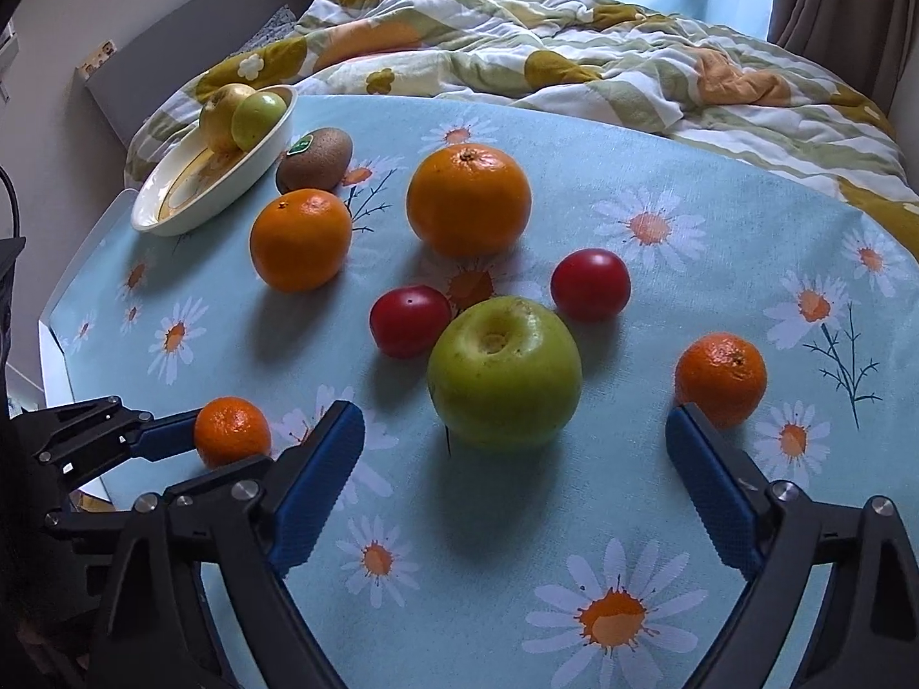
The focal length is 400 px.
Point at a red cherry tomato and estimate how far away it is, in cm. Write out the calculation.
Pixel: (592, 279)
Edge pixels: (550, 284), (630, 284)
Apparent size = 630 − 550 = 80 px
Actual size ≈ 3.3 cm
Distance from the camera = focal length × actual size ÷ apparent size = 400 × 3.3 ÷ 80 = 16.5 cm
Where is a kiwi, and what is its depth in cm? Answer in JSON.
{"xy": [319, 160], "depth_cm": 21.9}
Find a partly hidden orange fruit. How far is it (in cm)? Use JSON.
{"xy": [470, 197], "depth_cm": 16.0}
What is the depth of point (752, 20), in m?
0.90
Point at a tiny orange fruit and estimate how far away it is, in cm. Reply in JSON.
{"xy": [229, 430], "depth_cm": 12.6}
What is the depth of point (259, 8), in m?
0.94
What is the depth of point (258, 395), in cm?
16.4
